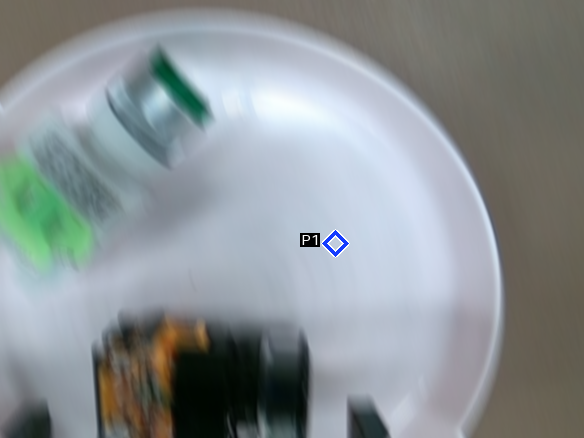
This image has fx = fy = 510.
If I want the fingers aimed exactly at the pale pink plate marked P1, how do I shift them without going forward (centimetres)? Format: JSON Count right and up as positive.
{"right_cm": 4.6, "up_cm": 5.5}

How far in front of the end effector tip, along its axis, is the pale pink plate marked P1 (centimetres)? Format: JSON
{"value_cm": 1.3}

